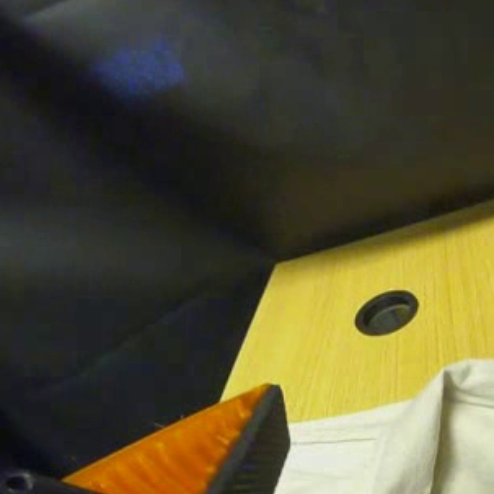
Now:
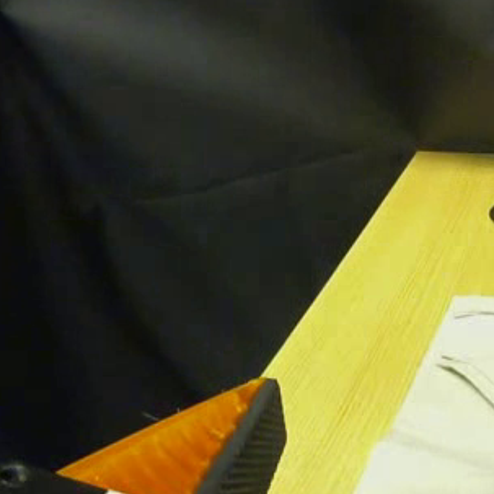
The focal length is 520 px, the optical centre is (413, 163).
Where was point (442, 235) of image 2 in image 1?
[307, 368]
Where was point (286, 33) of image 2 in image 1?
[68, 191]
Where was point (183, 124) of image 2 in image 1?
[27, 312]
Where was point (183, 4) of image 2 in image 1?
out of view
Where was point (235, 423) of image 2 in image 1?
on the gripper
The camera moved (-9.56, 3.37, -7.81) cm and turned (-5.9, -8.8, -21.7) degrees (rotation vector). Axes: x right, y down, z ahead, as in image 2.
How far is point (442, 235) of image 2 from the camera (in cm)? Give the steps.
In image 1: (307, 368)
Lens distortion: too large to triangulate
Depth by eye ~ 45.2 cm
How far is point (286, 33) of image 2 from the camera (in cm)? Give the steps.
In image 1: (68, 191)
Lens distortion: too large to triangulate
Depth by eye ~ 50.3 cm
